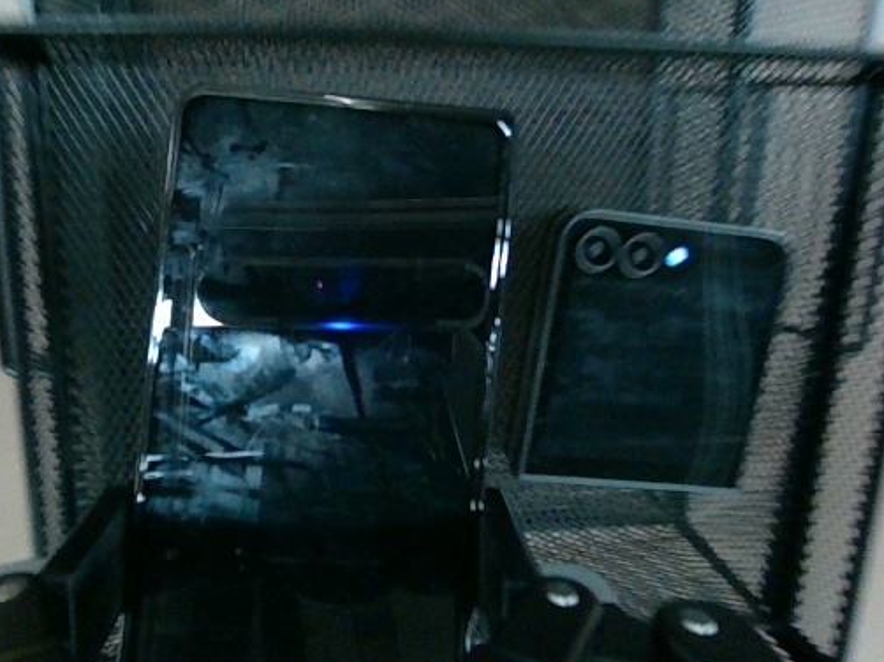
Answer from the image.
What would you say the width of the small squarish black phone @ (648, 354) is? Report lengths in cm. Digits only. 7.1
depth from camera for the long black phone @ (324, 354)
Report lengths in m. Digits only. 0.140
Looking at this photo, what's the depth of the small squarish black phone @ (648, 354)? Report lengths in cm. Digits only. 19.7
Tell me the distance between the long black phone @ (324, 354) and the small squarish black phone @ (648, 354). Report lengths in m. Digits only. 0.108
